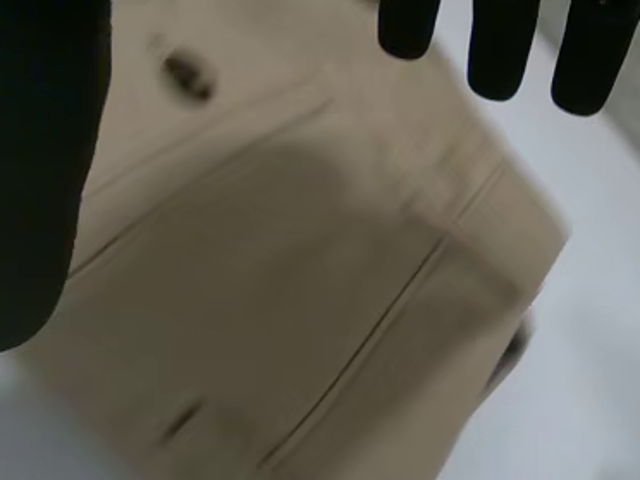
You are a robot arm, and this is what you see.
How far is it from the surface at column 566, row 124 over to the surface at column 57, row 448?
46.7 cm.
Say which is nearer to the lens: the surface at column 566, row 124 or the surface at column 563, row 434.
The surface at column 563, row 434.
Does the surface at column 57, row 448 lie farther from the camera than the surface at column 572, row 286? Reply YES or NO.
NO.
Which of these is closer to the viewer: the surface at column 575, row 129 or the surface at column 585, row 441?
The surface at column 585, row 441.
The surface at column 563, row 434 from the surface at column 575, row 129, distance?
32.2 cm.
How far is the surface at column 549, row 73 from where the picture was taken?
58.2 cm.
